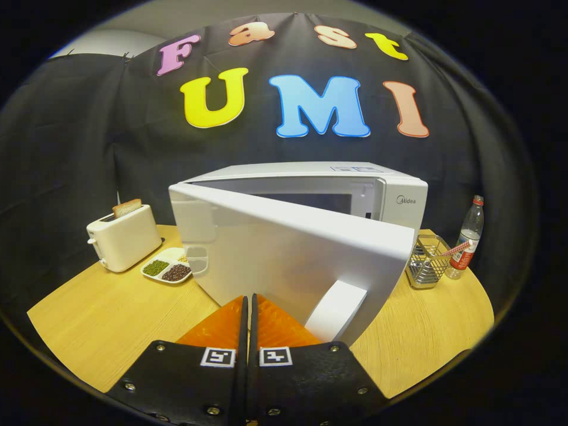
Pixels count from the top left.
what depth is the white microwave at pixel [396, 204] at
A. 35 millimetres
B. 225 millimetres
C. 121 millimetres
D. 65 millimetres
B

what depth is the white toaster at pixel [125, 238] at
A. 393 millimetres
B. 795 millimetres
A

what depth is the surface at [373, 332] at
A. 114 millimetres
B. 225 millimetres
B

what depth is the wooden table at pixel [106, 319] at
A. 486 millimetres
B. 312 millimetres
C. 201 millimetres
C

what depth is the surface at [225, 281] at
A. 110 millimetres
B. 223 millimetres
B

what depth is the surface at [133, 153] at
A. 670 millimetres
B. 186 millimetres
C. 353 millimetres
A

